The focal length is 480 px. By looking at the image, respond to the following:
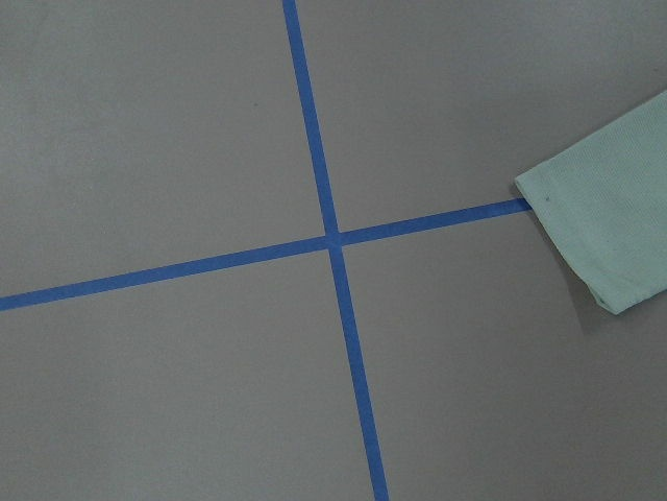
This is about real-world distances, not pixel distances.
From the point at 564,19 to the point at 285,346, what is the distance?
32.0 centimetres

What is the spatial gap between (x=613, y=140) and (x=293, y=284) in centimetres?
25.5

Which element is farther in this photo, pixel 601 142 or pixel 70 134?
pixel 70 134

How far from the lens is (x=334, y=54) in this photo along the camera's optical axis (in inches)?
14.51

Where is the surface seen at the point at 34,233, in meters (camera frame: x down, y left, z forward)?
(-0.015, 0.230, 0.371)

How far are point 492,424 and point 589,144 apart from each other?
0.699 ft

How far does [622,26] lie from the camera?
358mm

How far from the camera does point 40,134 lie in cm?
37.7

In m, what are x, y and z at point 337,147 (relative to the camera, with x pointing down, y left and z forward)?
(-0.079, -0.002, 0.363)

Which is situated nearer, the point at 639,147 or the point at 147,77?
the point at 639,147

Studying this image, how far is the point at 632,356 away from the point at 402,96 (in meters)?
0.25

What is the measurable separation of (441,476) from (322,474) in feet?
0.28

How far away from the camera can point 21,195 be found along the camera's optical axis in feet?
1.23

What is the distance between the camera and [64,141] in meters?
0.38

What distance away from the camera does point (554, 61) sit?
1.178ft

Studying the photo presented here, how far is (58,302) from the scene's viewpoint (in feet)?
1.20

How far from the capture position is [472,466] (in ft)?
1.12

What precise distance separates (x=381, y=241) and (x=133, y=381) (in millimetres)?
211

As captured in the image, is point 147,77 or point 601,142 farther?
point 147,77

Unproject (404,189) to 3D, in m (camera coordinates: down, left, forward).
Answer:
(-0.047, -0.052, 0.358)

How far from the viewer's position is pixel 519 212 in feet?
1.16
